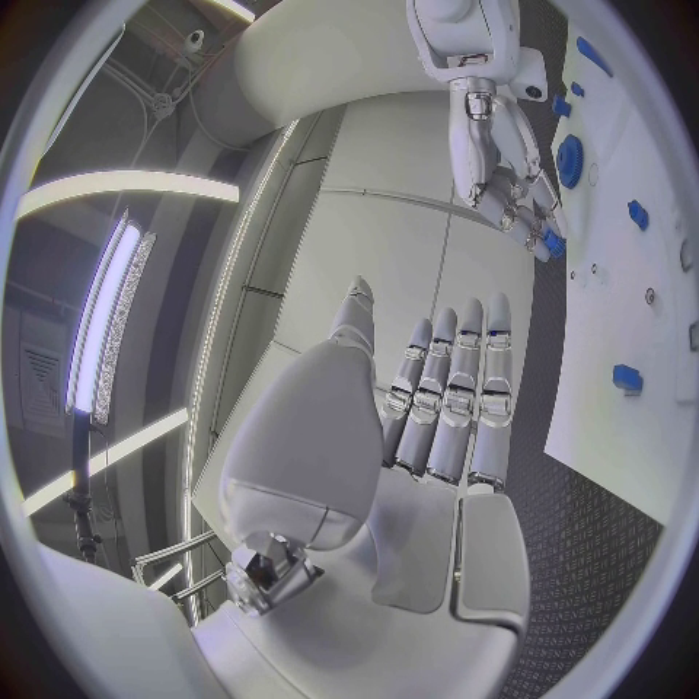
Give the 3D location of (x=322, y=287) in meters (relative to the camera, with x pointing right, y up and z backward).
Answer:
(-0.180, 0.305, -1.149)

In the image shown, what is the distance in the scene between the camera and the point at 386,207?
3.392ft

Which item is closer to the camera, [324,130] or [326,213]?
[326,213]

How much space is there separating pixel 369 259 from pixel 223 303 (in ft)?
4.676

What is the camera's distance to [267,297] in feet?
5.639

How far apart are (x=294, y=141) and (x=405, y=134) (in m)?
1.499

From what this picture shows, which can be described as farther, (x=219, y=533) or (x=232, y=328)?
(x=232, y=328)

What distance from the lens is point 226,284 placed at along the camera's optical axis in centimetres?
153.5

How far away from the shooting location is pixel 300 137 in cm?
180.4

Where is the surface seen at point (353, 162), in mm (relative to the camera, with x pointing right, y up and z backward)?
(2, 1051, -1141)

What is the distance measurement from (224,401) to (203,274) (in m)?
1.073

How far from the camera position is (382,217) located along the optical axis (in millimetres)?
1039

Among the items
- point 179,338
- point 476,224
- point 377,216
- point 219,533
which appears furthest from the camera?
point 179,338

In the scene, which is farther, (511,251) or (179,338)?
(179,338)

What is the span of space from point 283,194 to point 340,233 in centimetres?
124.2

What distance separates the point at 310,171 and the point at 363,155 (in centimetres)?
88.0

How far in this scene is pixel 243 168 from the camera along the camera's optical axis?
5.290 feet

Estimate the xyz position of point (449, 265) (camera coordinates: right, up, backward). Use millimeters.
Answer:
(479, 342, -883)

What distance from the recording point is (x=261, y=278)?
1798mm

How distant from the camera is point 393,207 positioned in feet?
3.335

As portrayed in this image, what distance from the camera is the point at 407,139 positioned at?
1.004m

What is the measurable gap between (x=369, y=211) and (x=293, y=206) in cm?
108.2

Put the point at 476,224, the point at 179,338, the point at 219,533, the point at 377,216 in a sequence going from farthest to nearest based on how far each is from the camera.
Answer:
the point at 179,338 > the point at 377,216 > the point at 476,224 > the point at 219,533
